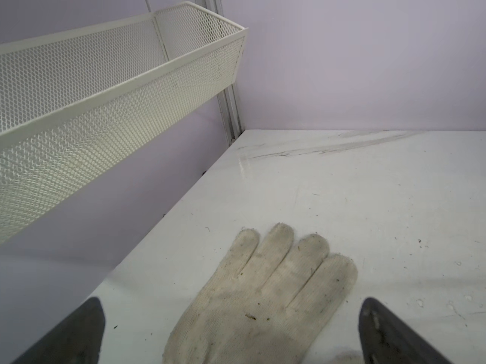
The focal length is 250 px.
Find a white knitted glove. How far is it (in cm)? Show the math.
Pixel: (244, 333)
Opposite edges: (200, 292), (300, 360)
Span in the image = √((300 − 200)² + (360 − 292)²) = 121 px
Physical span ≈ 9.9 cm
Depth = focal length × physical span ÷ span in the image = 250 × 9.9 ÷ 121 = 20.5 cm
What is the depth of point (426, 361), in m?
0.065
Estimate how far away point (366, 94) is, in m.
0.429
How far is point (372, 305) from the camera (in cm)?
8.9
